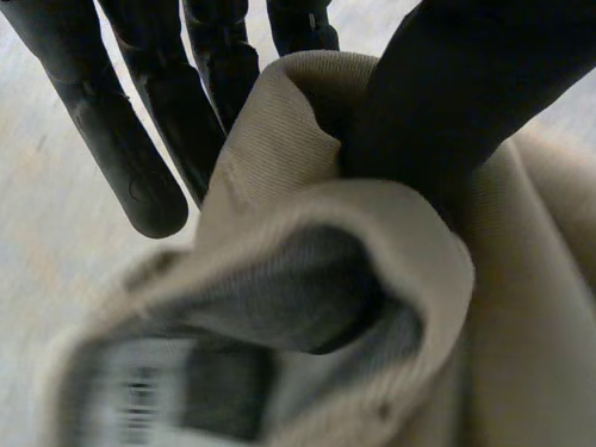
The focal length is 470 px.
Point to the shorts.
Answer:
(567, 331)

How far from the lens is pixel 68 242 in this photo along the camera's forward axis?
0.590 m

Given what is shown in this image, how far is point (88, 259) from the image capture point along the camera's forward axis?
58.5cm

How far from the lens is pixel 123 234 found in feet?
1.962

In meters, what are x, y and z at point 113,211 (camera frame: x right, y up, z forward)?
(-0.240, 0.015, 0.602)

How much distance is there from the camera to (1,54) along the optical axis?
647mm

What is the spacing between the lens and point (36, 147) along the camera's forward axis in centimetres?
62.6

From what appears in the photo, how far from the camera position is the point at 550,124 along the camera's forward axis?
0.698 metres

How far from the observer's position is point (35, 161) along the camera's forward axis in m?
0.623

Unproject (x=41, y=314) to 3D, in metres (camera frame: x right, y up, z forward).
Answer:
(-0.328, -0.116, 0.581)

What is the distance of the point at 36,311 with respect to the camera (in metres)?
0.582
